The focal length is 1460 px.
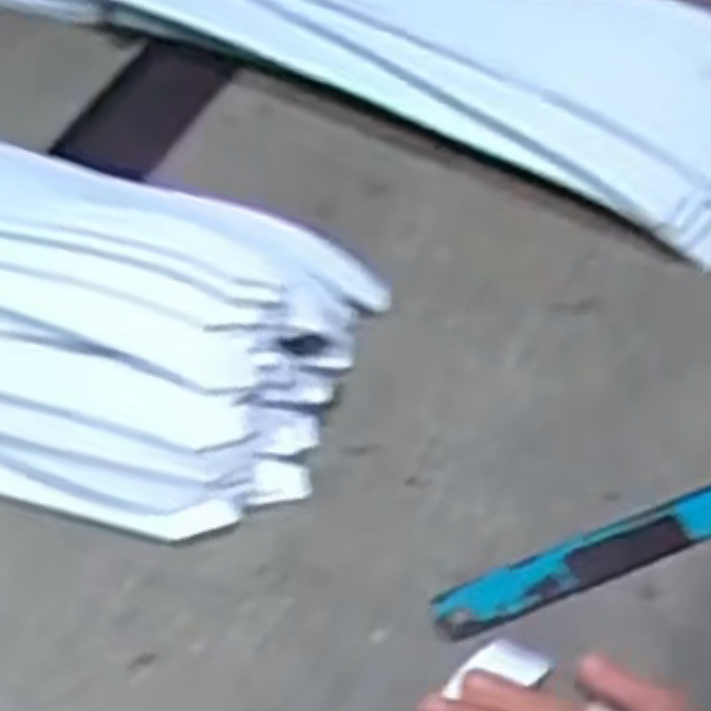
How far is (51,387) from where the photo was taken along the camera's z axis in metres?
0.632

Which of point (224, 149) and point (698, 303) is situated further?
point (224, 149)

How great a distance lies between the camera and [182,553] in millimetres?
618

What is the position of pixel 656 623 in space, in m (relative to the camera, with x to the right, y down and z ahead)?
(0.122, 0.109, 0.589)

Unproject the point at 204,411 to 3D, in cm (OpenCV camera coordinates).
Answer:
(-6.5, 2.4, 62.2)

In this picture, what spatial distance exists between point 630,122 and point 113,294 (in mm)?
274

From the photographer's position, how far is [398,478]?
0.648m

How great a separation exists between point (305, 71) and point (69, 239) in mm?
216

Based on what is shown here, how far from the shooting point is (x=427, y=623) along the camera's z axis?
23.51 inches

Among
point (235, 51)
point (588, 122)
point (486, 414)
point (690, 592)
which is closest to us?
point (690, 592)

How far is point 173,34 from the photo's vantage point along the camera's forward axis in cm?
84.8

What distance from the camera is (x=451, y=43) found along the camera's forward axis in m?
0.779

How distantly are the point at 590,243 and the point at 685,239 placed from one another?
45 mm

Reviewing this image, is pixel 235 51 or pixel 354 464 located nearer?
pixel 354 464

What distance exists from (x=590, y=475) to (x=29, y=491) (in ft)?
0.810

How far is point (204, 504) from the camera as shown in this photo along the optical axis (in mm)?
627

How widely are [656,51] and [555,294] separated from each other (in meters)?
0.140

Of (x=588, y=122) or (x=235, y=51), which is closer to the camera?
(x=588, y=122)

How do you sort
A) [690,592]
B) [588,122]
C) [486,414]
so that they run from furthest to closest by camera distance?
[588,122]
[486,414]
[690,592]

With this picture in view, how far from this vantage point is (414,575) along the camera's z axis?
616 mm

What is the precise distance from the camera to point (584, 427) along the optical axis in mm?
657

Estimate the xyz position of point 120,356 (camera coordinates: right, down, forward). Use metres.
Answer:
(-0.101, 0.001, 0.627)

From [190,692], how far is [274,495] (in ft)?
0.323
